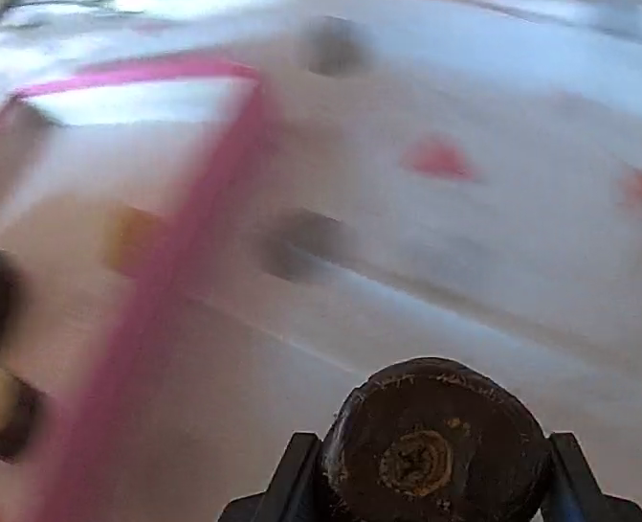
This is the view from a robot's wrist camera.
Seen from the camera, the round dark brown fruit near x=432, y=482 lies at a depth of 3.8 inches.
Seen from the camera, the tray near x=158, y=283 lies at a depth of 8.0 inches.
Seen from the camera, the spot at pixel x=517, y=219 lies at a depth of 8.1 inches.
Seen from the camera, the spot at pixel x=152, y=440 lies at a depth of 7.4 inches.
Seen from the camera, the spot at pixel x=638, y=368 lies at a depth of 6.4 inches.
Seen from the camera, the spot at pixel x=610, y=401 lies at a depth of 6.2 inches.
